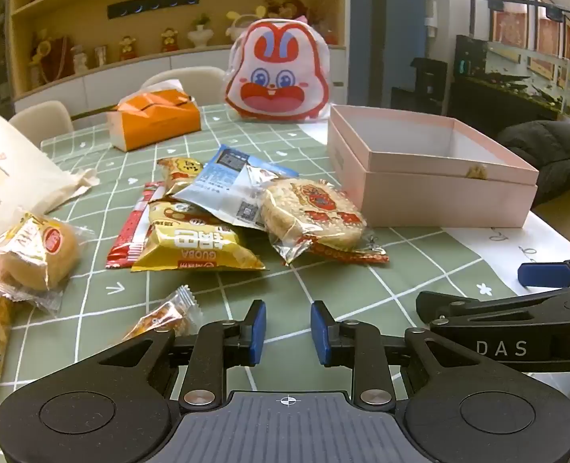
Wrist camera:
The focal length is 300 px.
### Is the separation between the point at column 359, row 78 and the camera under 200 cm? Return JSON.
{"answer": false}

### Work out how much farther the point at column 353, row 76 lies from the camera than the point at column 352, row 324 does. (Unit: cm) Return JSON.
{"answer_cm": 286.3}

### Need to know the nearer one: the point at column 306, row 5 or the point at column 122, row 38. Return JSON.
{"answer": "point at column 122, row 38"}

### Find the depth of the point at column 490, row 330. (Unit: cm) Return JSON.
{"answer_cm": 9.4}

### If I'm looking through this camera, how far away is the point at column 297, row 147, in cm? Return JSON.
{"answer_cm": 42.4}

